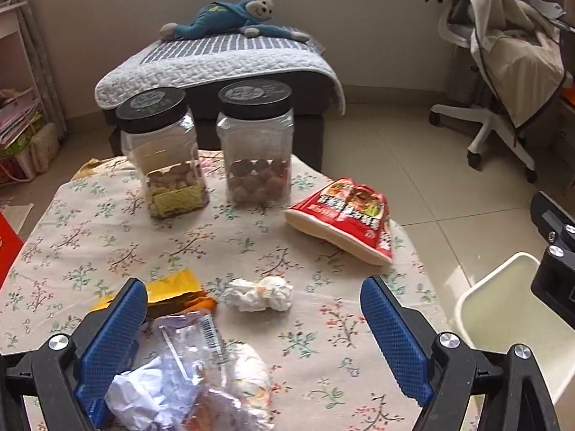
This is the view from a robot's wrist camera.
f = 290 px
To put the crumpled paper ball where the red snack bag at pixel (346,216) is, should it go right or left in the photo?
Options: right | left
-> right
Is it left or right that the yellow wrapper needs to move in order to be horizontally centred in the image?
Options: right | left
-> right
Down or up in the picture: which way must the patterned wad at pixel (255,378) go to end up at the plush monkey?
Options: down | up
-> up
